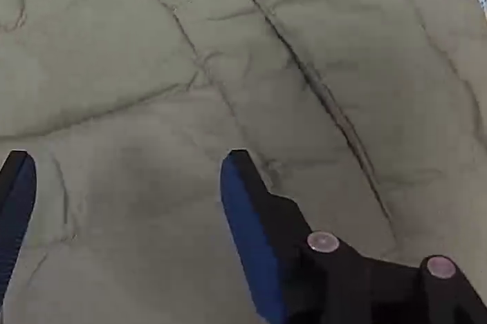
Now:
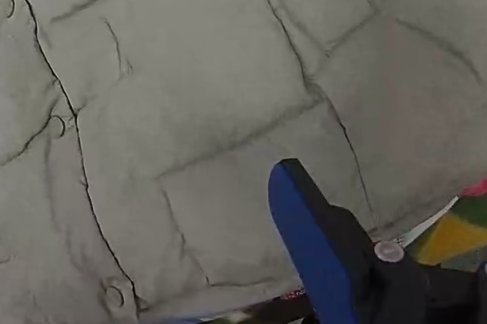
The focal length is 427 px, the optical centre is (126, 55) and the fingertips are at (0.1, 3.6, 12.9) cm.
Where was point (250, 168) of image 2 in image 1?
out of view
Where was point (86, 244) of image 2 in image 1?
out of view
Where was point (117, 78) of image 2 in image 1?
[58, 238]
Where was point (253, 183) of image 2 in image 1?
out of view
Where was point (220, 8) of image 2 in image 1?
[207, 199]
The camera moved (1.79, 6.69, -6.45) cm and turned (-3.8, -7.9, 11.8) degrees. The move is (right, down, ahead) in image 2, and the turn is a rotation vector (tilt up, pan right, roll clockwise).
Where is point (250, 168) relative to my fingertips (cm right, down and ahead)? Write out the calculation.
Match in image 1: out of view, so can't triangulate
Depth by eye ≈ 20.8 cm
Right of the camera ≈ 6.3 cm
Down from the camera ≈ 5.8 cm
Offset = (right, down, depth) − fingertips = (6.3, 5.8, 20.8) − (0.1, 3.6, 12.9) = (6.2, 2.2, 7.9) cm
If I closed now, would that point be between the fingertips? no
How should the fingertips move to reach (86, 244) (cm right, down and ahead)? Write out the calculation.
Match in image 1: out of view, so can't triangulate
Depth by eye ≈ 25.1 cm
Right of the camera ≈ -2.5 cm
Down from the camera ≈ 12.0 cm
Offset = (right, down, depth) − fingertips = (-2.5, 12.0, 25.1) − (0.1, 3.6, 12.9) = (-2.6, 8.4, 12.2) cm
If I closed now, would that point be between the fingertips? no
